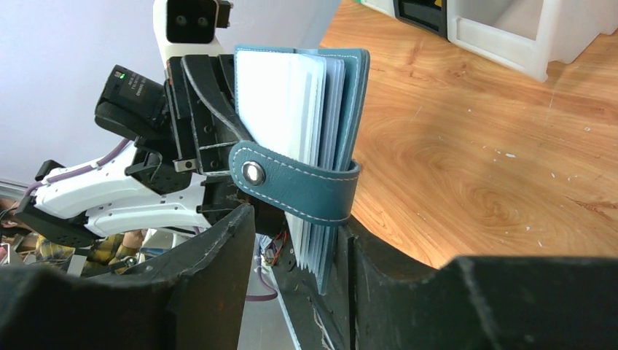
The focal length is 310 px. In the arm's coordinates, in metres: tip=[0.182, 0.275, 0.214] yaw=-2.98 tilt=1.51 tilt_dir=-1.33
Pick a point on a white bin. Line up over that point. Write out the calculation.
White bin: at (573, 20)
Going straight down, the gripper lands at: (505, 278)
Error right in the picture ≈ 0.123 m
Error up in the picture ≈ 0.146 m
Picture right, in the arm's axes = (cos(yaw), sin(yaw)) = (cos(-2.98), sin(-2.98)) = (-0.987, -0.161)
Picture up, in the arm's axes = (-sin(yaw), cos(yaw)) = (0.161, -0.987)
Move = error right × picture right + error up × picture up = 0.123 × (-0.987, -0.161) + 0.146 × (0.161, -0.987) = (-0.098, -0.164) m
Goal = tip + move = (0.182, 0.275) + (-0.098, -0.164) = (0.084, 0.111) m
Length of the move = √((-0.098)² + (-0.164)²) = 0.191 m
Lined up before the move (within 0.02 m)? 0.191 ≥ 0.02, so no
